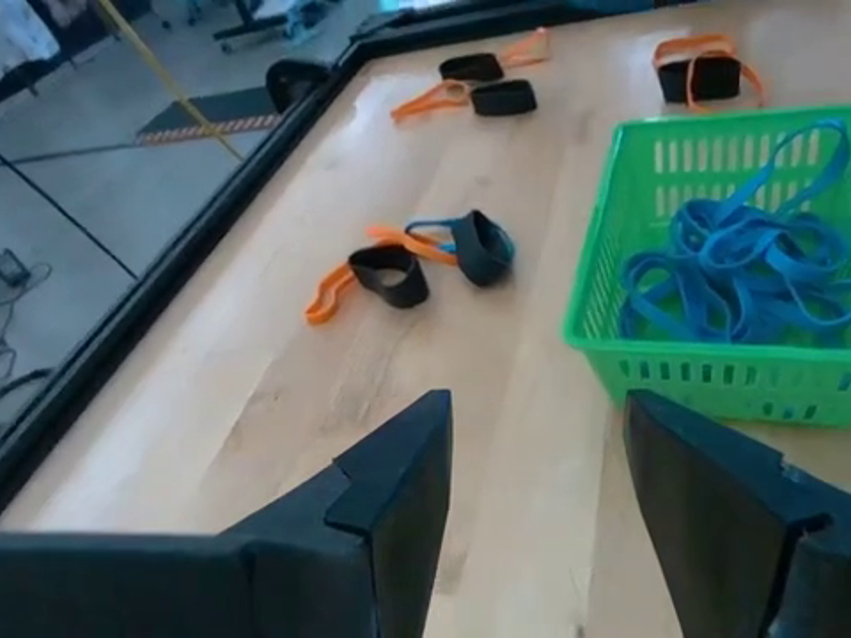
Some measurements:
Operator: Does the end effector need a leftward or rightward shift to align with the green basket at (x=750, y=248)?
Robot: right
Operator: what's the forward distance to the green basket at (x=750, y=248) from the fingertips along the tool axis
In centimeters, please. Leave out the unit.
Robot: 13.8
